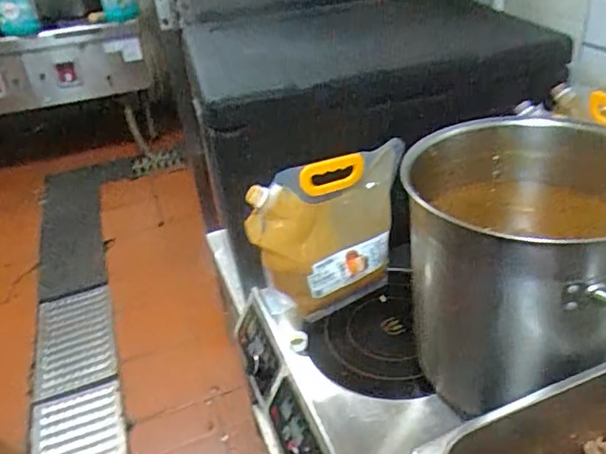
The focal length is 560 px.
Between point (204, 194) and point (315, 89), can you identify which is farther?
point (204, 194)

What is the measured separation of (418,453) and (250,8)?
989 mm

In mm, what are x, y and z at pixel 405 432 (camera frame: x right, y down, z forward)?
(141, 281, 756)

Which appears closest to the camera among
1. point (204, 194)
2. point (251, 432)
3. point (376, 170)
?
point (376, 170)

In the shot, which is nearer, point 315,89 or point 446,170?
point 446,170

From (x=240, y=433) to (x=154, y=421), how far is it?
0.405m

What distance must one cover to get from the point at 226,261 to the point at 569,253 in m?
0.918

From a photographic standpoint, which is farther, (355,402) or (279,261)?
(279,261)

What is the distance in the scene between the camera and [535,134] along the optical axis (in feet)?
2.567

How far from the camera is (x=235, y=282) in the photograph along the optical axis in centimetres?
122.5

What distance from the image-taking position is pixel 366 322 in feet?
3.054

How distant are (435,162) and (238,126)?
30.7 centimetres

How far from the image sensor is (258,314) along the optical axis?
942 mm

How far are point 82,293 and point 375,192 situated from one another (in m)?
2.137

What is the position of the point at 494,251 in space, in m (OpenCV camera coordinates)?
(0.197, 0.025, 0.567)

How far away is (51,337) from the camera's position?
2.407 meters

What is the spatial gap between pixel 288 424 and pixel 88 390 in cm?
164.4

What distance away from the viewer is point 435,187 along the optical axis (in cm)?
80.5

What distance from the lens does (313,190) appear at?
2.829 feet

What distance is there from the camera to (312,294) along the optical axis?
0.903m

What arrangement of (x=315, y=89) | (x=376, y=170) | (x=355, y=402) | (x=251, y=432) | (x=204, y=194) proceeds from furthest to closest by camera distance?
1. (x=251, y=432)
2. (x=204, y=194)
3. (x=315, y=89)
4. (x=376, y=170)
5. (x=355, y=402)

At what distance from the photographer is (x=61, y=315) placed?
251.7 centimetres

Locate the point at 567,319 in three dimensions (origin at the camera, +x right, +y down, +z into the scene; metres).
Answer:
(0.279, 0.097, 0.577)
